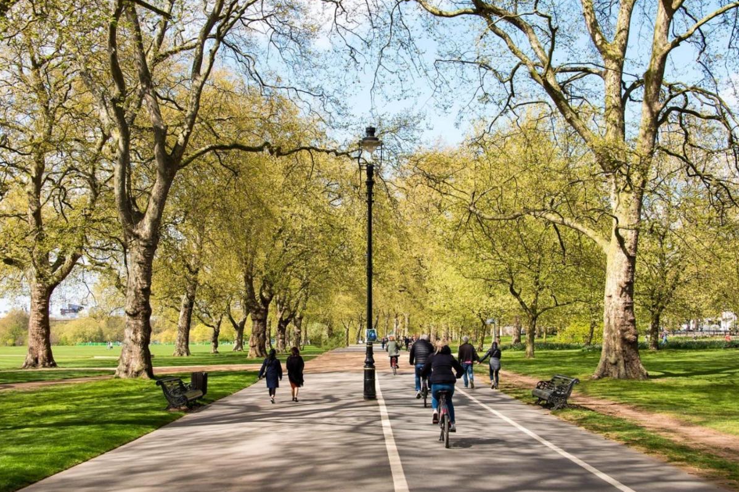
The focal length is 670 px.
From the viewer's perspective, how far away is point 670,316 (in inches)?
1968

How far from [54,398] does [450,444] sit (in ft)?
45.4

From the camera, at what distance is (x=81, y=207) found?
95.0ft

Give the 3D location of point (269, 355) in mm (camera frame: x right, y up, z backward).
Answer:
(-2820, -3098, -18869)

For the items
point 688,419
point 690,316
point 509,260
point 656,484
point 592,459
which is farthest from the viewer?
point 690,316

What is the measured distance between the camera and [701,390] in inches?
855

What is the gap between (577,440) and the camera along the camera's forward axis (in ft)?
39.1

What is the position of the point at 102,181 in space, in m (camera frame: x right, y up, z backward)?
(-12.41, 2.98, -31.06)

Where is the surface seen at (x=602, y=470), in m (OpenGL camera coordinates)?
(3.19, -3.07, -9.14)

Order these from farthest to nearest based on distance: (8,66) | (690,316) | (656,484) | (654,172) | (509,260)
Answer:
(690,316) → (509,260) → (654,172) → (8,66) → (656,484)

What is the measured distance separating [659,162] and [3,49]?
89.6ft

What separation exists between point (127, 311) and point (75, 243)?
12.1 ft

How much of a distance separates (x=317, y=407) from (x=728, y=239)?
44.6 ft

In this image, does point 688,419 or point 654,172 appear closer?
point 688,419

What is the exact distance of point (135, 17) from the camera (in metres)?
21.5

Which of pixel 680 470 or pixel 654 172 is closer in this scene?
pixel 680 470

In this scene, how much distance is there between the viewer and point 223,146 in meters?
25.0

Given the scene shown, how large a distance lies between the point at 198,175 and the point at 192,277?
15.5 m

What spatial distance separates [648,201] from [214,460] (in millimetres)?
21716

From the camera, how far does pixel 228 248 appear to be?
28040mm

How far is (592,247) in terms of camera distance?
40107mm

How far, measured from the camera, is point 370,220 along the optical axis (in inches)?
804

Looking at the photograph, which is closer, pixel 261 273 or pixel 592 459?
pixel 592 459
